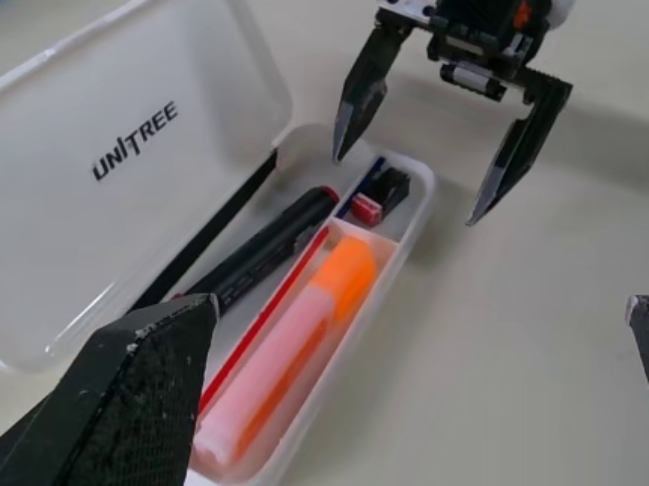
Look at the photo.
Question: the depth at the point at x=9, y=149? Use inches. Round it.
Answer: That's 8 inches.

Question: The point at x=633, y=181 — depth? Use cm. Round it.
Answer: Close to 35 centimeters.

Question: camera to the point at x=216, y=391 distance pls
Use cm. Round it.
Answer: Maybe 23 centimeters.

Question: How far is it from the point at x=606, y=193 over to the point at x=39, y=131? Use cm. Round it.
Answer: I'd say 29 centimeters.

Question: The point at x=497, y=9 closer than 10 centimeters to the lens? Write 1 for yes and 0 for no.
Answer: 0

